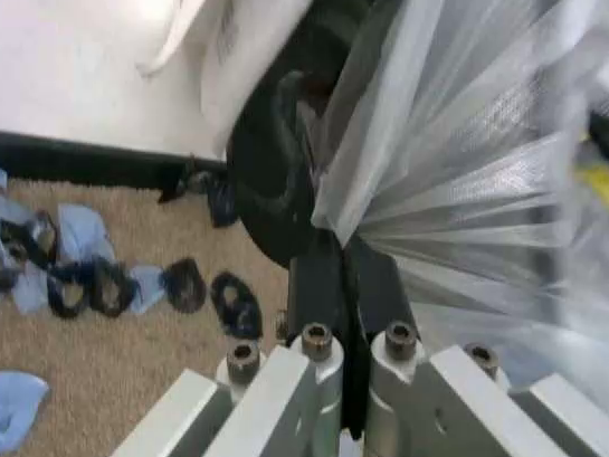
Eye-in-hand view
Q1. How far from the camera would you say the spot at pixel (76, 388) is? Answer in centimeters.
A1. 36.4 cm.

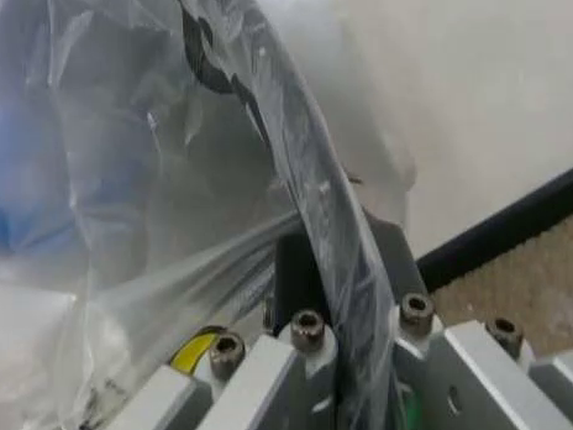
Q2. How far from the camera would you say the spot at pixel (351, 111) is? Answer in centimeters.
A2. 28.1 cm.

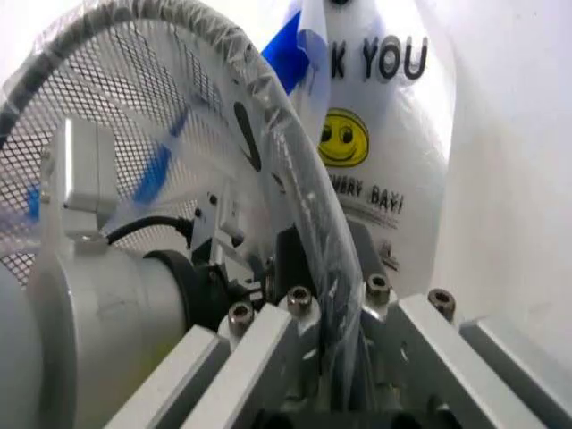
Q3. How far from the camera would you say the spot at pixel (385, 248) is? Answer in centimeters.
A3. 41.9 cm.

